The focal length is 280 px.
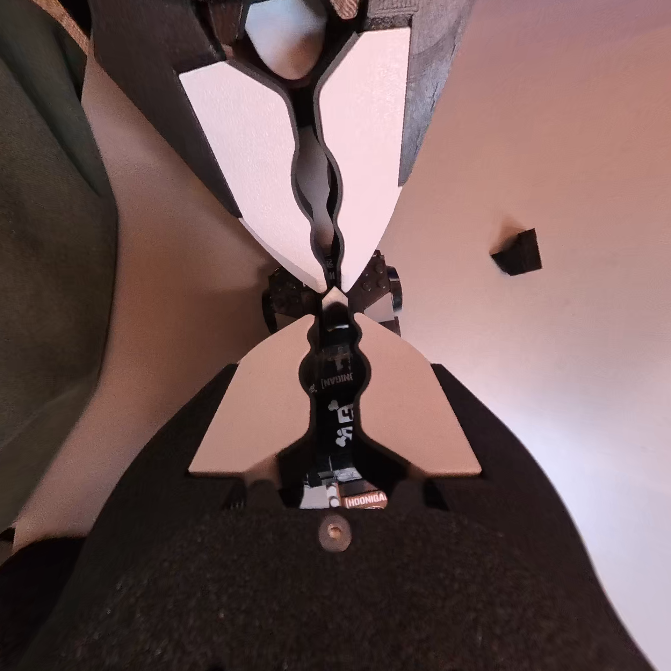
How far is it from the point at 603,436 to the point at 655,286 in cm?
10.2

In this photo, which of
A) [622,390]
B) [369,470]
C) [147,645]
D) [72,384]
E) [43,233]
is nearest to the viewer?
[147,645]

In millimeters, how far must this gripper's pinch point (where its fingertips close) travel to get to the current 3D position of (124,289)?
144

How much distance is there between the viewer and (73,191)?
0.152m

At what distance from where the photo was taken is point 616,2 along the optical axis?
16.3cm

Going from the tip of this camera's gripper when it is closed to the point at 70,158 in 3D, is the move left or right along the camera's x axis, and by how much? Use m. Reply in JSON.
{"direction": "left", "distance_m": 0.146}

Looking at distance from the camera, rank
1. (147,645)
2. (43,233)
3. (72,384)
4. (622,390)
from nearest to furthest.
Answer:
(147,645) < (43,233) < (72,384) < (622,390)

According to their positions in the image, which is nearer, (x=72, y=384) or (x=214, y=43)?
(x=214, y=43)

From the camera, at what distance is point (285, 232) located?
109 mm

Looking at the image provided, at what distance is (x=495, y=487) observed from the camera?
60 millimetres

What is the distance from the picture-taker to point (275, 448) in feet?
0.223

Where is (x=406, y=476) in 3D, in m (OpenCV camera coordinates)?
(0.016, 0.032, 0.064)

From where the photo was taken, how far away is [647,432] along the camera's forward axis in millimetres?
189

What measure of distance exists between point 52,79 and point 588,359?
0.359m

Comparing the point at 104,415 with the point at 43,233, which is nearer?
the point at 43,233

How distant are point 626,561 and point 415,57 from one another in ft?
1.058

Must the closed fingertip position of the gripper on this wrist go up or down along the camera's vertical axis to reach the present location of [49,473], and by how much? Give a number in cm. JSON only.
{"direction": "down", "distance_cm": 10.4}

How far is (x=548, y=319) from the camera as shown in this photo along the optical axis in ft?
0.598

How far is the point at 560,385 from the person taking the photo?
0.612 ft

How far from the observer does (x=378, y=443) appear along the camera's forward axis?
2.73 inches

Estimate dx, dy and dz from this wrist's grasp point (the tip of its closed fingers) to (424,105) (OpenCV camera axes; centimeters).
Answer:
(2.7, -6.2, -5.8)

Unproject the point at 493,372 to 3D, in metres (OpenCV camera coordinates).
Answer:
(0.105, 0.024, 0.186)

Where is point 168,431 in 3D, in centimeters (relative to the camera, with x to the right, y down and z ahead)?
(-4.3, 2.5, 7.2)

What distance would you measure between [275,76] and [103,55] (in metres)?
0.048

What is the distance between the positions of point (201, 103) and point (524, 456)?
4.95 inches

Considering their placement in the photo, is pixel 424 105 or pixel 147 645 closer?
pixel 147 645

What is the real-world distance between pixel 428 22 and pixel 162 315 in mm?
189
